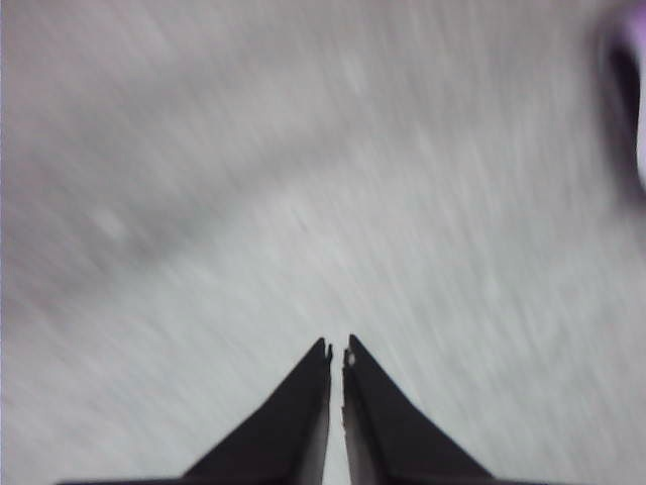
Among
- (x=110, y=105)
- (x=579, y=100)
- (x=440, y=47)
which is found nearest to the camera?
(x=110, y=105)

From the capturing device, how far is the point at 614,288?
26.2 centimetres

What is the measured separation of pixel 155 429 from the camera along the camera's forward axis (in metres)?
0.212

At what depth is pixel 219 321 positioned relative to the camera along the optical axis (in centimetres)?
21.3

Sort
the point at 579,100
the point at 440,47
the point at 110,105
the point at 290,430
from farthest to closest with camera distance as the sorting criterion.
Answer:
the point at 579,100 > the point at 440,47 > the point at 110,105 > the point at 290,430

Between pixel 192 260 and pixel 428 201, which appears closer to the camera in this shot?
pixel 192 260

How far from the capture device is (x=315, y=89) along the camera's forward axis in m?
0.211

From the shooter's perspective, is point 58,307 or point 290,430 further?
point 58,307

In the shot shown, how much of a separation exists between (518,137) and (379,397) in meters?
0.189

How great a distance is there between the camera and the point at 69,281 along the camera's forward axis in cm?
19.7

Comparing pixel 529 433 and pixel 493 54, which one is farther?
pixel 529 433

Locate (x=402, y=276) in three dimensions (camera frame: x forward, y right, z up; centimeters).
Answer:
(23.2, 3.4, -1.8)

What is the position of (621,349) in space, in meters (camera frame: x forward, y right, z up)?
(0.268, 0.166, -0.062)

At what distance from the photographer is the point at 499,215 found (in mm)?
241

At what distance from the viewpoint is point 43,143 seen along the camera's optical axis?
0.189 metres

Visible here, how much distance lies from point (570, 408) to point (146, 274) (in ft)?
0.787

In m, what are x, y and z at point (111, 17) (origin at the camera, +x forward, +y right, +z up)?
(0.189, -0.092, 0.092)

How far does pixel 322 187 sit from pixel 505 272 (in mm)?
109

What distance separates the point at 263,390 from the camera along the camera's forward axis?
0.221 meters

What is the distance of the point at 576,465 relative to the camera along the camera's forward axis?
268 mm

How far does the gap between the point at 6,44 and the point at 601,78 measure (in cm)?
27.8

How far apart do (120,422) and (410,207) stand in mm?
168

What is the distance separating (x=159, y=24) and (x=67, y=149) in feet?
0.212
